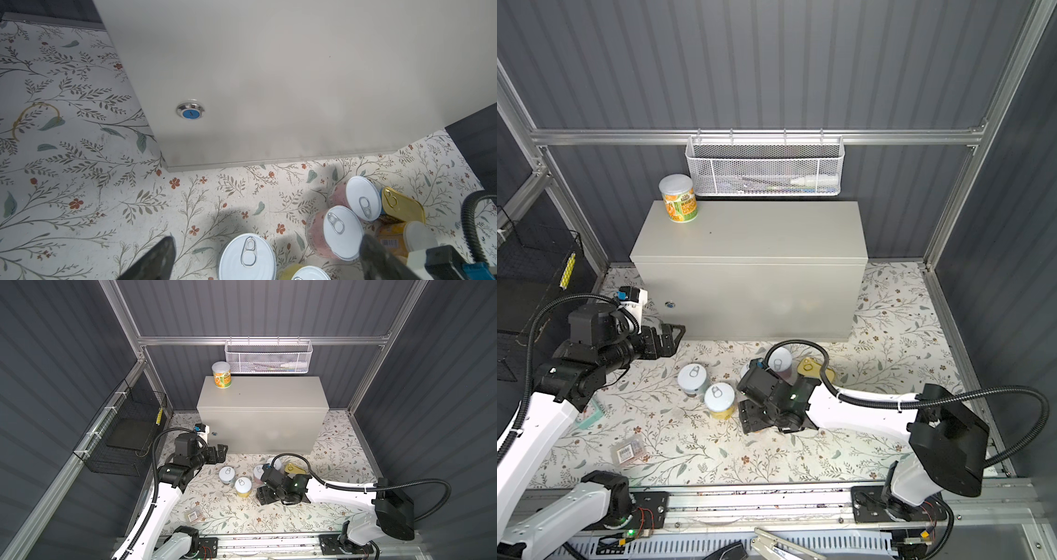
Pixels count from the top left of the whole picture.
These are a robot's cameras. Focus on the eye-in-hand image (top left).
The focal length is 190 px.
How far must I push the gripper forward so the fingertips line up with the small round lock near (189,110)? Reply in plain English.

The gripper's remaining advance to be level with the small round lock near (189,110) is 11.4 centimeters.

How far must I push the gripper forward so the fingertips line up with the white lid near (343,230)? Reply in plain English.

The gripper's remaining advance to be level with the white lid near (343,230) is 14.7 centimeters.

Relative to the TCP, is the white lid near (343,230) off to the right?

Yes.

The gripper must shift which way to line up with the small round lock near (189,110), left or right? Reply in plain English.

The lateral correction needed for the small round lock near (189,110) is to the left.

